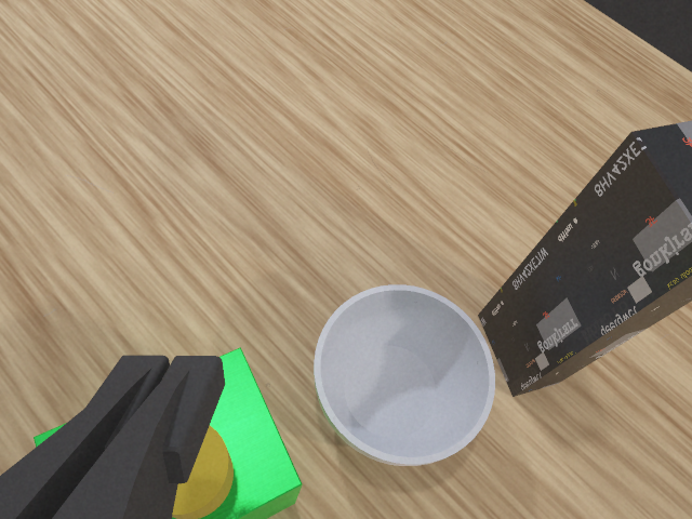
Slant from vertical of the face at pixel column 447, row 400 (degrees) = 37 deg
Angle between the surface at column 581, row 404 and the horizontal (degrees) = 0 deg
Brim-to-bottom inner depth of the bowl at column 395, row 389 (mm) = 38 mm
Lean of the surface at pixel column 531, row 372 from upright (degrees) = 0 deg
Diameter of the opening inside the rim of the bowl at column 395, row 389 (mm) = 78 mm
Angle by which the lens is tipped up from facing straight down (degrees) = 29 deg
